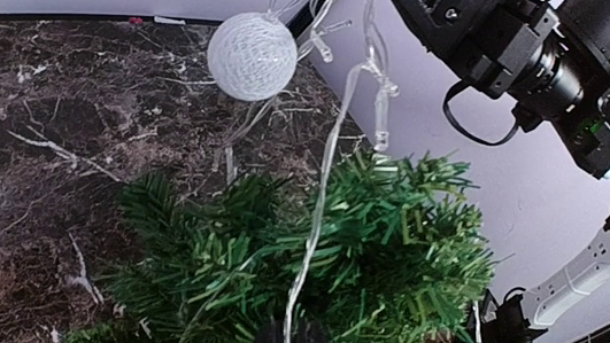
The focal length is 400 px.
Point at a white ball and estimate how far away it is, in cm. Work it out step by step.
Position in the image: (252, 51)
Opposite edges: (208, 56), (296, 56)
Size in the image = 296 - 208 = 88 px
Actual size ≈ 5.2 cm
Depth = focal length · actual size / size in the image = 400 · 5.2 / 88 = 23.6 cm
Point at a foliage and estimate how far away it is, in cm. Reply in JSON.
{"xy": [402, 260], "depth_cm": 14.2}
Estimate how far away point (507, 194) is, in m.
0.71
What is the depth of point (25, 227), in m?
0.29
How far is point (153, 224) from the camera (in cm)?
24.6
